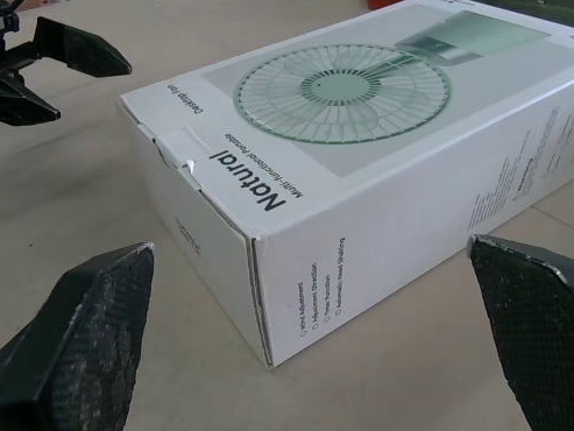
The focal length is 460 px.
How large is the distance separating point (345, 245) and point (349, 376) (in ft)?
0.204

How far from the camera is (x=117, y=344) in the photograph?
0.254 feet

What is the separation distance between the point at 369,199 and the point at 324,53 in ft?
0.419

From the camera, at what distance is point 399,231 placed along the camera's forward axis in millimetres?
212

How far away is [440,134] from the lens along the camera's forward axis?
0.667 ft

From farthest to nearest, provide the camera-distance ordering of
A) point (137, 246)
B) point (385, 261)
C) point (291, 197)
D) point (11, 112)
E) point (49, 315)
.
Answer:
point (11, 112), point (385, 261), point (291, 197), point (137, 246), point (49, 315)

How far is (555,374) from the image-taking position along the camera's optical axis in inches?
2.87

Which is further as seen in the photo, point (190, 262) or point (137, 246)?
point (190, 262)

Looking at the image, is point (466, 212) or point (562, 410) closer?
point (562, 410)

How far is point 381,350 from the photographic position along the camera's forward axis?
0.216m

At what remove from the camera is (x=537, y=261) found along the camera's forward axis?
0.078 m

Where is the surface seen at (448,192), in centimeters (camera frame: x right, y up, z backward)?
(7.7, 1.1, -21.9)

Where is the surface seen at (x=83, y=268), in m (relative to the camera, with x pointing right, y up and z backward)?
(-0.034, -0.009, -0.077)

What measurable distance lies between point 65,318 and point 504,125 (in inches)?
8.26

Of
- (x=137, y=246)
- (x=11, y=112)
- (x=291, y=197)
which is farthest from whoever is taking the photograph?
(x=11, y=112)

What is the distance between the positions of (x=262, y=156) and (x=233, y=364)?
9.8cm

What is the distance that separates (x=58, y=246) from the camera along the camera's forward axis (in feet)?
0.924

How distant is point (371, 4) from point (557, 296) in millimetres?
540

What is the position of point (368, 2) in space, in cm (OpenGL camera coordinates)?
(9.7, 25.3, -54.4)

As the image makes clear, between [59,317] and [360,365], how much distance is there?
17.0 centimetres

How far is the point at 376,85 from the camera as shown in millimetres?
240

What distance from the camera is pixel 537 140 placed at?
241 mm
